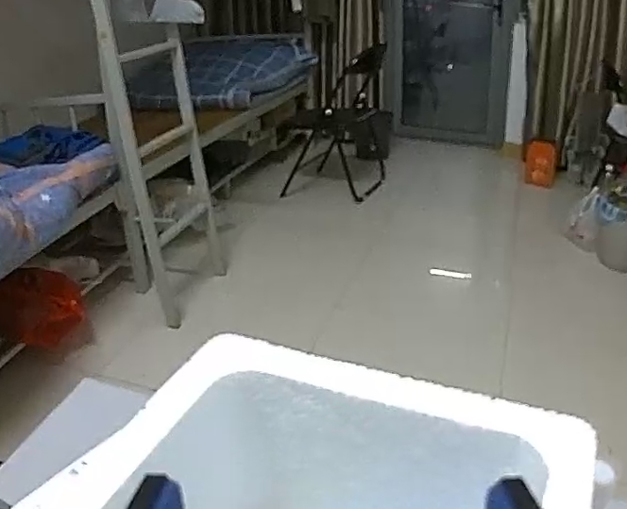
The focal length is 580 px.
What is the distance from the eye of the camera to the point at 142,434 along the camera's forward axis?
0.202m

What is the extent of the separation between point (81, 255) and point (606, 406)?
6.001 feet

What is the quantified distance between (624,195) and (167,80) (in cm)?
224.4

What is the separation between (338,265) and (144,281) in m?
0.725

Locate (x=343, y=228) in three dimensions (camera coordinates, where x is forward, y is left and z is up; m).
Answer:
(2.477, -0.126, 0.114)

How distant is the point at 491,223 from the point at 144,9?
1.701 metres

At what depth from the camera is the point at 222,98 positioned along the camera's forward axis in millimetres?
2749

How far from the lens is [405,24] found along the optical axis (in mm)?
3418

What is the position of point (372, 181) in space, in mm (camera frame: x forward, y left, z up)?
(2974, -301, 378)

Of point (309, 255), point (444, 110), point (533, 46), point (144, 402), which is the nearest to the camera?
point (144, 402)

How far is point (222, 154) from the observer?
9.682ft

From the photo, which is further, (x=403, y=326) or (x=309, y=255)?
(x=309, y=255)

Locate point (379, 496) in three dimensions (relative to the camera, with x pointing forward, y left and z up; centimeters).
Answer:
(23.4, -2.8, -10.4)

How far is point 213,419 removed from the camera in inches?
9.00

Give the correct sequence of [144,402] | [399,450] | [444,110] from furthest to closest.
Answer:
[444,110], [144,402], [399,450]

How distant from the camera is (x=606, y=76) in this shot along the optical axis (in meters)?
2.527

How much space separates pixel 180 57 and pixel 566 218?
1853 mm

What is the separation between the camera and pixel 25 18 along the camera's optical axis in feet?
7.704

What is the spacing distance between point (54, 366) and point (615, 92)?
269.6 centimetres

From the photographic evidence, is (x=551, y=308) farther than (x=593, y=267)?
No

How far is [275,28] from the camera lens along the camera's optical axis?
11.434 ft

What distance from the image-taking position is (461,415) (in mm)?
205

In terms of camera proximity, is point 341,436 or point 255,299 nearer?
point 341,436
